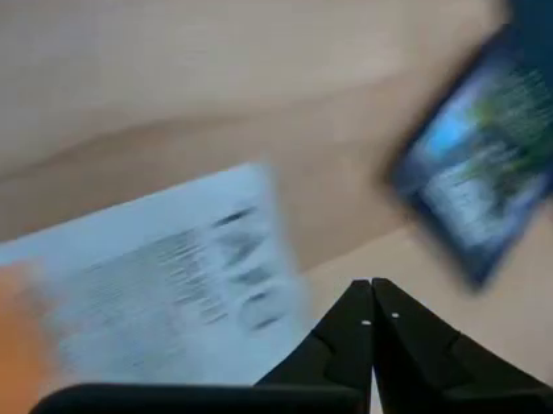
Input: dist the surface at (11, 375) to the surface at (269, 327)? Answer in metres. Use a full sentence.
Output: The distance from the surface at (11, 375) to the surface at (269, 327) is 0.062m.
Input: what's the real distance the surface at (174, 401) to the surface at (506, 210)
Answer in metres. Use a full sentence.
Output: The direct distance between the surface at (174, 401) and the surface at (506, 210) works out to 0.157m.
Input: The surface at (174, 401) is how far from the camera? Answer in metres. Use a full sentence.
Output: From the viewpoint of this photo, the surface at (174, 401) is 0.035m away.
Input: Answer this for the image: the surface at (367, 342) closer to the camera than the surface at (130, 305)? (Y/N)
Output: Y
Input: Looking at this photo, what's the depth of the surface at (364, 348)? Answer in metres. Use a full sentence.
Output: From the lens, the surface at (364, 348) is about 0.068m away.
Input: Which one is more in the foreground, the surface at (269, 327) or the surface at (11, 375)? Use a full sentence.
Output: In this photo, of the surface at (269, 327) and the surface at (11, 375), the one closer to the camera is the surface at (11, 375).
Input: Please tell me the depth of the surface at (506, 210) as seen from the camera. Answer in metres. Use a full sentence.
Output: Measured from the camera, the surface at (506, 210) is 0.158m away.
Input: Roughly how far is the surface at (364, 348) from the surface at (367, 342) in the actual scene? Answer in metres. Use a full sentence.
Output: In the real scene, the surface at (364, 348) and the surface at (367, 342) are separated by 0.002m, point to point.
